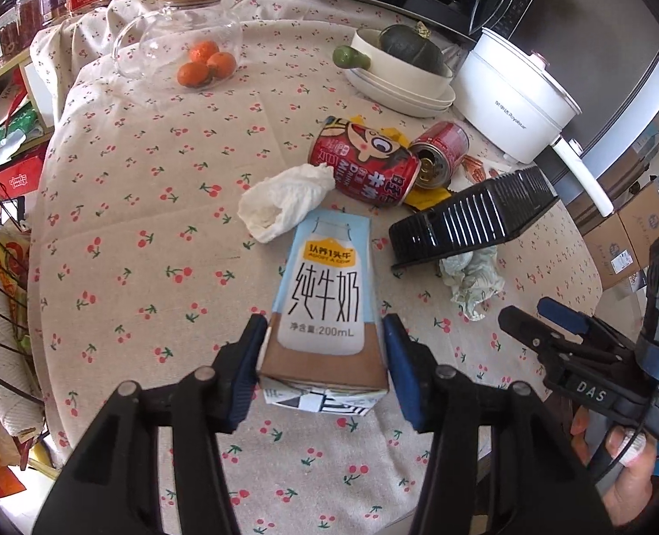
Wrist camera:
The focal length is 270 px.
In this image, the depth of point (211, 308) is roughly sixteen centimetres.
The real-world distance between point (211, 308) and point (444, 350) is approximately seventeen centimetres.
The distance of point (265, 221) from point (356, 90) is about twenty-seven centimetres.
